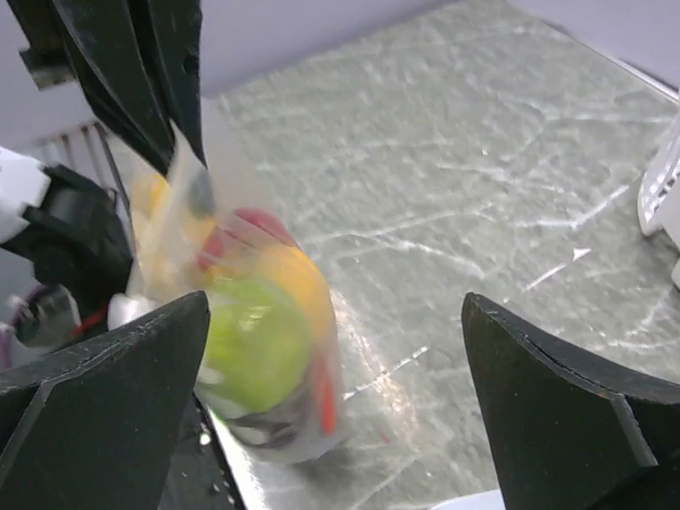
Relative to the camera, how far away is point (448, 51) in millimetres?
704

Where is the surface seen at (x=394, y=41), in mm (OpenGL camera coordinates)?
(89, 353, -730)

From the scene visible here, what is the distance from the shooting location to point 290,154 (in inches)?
23.79

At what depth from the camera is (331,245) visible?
0.516m

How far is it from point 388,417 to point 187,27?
347mm

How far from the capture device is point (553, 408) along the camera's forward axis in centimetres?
8.3

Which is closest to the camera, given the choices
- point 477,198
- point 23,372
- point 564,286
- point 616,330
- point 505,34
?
point 23,372

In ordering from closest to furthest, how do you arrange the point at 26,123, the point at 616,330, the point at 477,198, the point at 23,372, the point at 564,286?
the point at 23,372
the point at 616,330
the point at 564,286
the point at 477,198
the point at 26,123

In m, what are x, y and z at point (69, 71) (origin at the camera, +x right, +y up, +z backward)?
(-0.129, 0.087, -0.212)

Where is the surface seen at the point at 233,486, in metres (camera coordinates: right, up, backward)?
(-0.091, -0.199, -0.387)

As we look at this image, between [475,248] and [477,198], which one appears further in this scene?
[477,198]

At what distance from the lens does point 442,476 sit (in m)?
0.376

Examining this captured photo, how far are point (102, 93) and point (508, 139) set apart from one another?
0.513m

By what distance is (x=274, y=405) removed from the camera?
240 millimetres

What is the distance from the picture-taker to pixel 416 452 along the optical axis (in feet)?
1.274

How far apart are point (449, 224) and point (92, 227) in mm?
372

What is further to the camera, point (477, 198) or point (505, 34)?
point (505, 34)

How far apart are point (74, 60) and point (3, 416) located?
17.7 centimetres

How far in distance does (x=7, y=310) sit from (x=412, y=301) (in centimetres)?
44.7

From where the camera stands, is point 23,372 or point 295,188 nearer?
point 23,372

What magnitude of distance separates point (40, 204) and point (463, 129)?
1.626 ft

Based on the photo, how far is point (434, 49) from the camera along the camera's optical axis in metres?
0.709

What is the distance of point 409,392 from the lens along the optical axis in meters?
0.417
